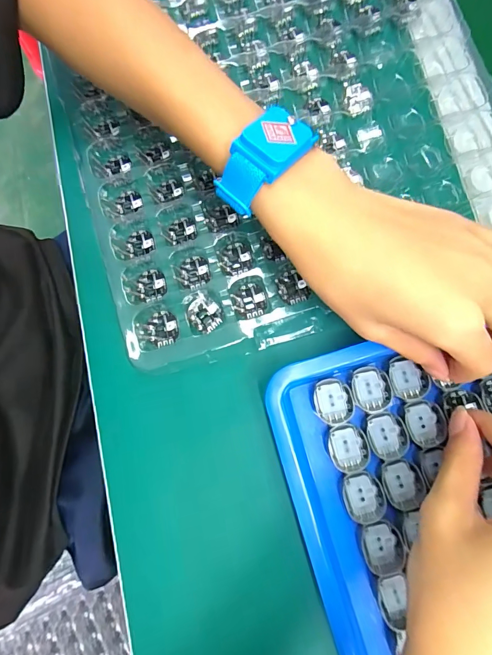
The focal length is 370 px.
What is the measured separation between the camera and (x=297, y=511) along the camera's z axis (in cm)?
24.8

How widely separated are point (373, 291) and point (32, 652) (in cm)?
80.2

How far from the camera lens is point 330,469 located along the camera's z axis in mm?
259

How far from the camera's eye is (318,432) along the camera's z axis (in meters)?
0.263

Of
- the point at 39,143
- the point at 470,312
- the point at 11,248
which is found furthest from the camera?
the point at 39,143

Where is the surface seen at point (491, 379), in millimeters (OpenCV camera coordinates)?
(161, 31, 255)

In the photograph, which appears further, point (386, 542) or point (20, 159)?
point (20, 159)

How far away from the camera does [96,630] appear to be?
2.172 feet

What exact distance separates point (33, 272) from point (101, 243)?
162mm

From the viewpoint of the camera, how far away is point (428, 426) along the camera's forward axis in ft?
0.842

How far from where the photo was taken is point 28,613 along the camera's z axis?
65.2 centimetres

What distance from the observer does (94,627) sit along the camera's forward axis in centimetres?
66.1

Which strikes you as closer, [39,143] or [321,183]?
[321,183]

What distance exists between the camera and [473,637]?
0.168 m

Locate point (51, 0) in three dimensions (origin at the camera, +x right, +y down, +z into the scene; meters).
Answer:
(-0.097, -0.163, 0.161)

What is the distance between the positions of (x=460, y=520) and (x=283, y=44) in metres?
0.315

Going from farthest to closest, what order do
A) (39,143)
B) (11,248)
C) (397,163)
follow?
1. (39,143)
2. (11,248)
3. (397,163)

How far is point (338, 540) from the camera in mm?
254

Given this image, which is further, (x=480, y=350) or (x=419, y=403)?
(x=419, y=403)

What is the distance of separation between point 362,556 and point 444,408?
104 millimetres

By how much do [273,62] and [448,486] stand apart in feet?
0.995

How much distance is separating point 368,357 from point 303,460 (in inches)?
3.16

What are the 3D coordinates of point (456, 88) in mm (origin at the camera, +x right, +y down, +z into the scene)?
(161, -184, 263)
